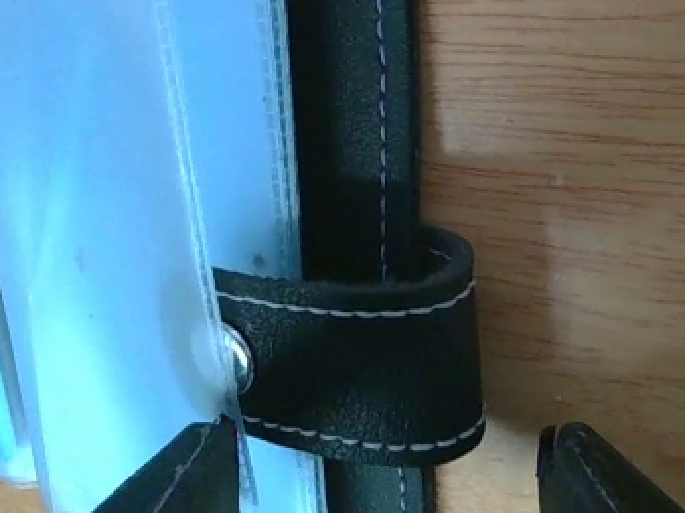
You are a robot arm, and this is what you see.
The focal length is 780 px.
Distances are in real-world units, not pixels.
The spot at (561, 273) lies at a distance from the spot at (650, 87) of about 2.4 cm.
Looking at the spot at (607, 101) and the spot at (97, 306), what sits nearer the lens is the spot at (607, 101).
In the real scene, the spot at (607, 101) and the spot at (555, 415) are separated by 4.0 cm, point to point.
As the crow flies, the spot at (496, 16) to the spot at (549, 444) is 5.4 cm.
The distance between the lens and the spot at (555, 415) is 9.7 cm.
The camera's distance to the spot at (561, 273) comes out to 9.0 cm.
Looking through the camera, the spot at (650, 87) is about 7.7 cm away.
